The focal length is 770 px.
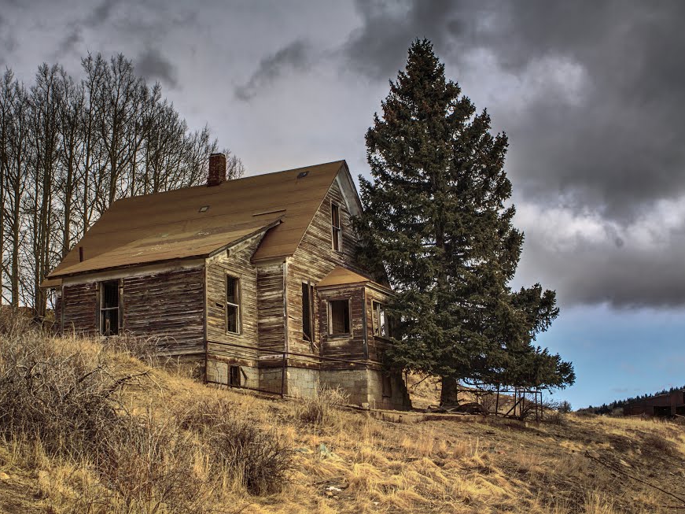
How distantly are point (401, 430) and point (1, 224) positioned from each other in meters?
22.9

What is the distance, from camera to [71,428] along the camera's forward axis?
10.0 metres

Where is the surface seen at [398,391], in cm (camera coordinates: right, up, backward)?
(200, -482, -2768)

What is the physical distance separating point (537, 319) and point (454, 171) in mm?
5964

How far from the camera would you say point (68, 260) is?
30.5 metres

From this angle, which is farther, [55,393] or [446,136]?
[446,136]

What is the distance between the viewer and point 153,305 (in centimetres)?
2312

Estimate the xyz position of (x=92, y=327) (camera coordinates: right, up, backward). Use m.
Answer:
(-7.91, -2.21, -24.15)

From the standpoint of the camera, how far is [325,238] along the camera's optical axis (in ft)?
92.3

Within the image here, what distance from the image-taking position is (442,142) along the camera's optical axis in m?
27.8

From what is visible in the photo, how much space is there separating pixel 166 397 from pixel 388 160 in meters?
15.5

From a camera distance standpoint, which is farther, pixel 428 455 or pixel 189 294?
pixel 189 294

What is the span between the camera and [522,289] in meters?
27.1

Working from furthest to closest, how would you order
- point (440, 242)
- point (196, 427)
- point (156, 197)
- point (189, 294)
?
point (156, 197)
point (440, 242)
point (189, 294)
point (196, 427)

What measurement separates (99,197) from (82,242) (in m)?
6.04

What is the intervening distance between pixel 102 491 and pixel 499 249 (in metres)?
20.9

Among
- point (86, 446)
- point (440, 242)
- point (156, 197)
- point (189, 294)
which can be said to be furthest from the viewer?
point (156, 197)

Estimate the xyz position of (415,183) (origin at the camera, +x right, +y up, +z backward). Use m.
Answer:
(2.67, 2.67, -28.28)

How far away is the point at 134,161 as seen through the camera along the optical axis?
1504 inches

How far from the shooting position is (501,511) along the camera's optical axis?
13.0 metres

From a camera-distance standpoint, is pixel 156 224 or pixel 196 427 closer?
pixel 196 427

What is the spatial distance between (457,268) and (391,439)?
36.1ft

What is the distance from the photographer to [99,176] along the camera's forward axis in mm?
36572
